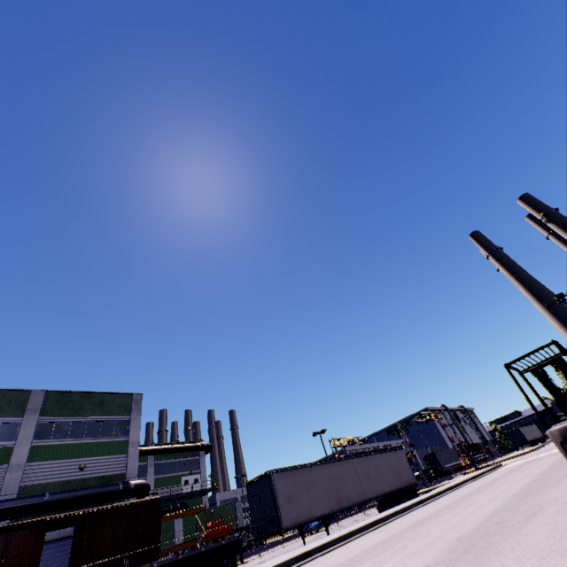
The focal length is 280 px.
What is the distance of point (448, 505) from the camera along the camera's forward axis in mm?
12297

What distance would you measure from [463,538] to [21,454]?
28844 mm

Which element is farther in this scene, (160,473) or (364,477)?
(160,473)

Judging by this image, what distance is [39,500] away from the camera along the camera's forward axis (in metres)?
19.3

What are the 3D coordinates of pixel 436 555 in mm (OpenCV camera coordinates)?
(2851, 5082, 5289)

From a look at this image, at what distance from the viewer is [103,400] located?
2700cm

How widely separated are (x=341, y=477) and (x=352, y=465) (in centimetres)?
164

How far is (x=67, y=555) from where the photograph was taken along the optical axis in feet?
65.1

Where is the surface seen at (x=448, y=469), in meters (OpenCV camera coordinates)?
(30.40, 34.31, 52.16)

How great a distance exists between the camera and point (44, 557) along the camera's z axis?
19.1 metres

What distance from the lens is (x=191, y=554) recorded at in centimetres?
1174

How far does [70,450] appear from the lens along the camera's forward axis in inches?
915

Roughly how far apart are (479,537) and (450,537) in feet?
3.72

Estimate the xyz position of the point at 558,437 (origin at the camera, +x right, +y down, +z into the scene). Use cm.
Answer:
(385, 215, 397)

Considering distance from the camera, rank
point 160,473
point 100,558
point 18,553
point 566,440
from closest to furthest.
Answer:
point 566,440 < point 18,553 < point 100,558 < point 160,473

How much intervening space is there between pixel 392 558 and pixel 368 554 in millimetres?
2021

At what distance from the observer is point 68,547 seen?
20.1 m

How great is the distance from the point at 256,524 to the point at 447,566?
15.6 m

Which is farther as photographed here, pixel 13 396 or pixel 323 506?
pixel 13 396

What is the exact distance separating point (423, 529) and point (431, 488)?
88.1ft

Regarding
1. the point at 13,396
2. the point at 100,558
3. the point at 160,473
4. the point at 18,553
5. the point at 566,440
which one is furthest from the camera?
the point at 160,473

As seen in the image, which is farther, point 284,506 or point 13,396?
point 13,396

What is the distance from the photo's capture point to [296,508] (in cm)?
1611
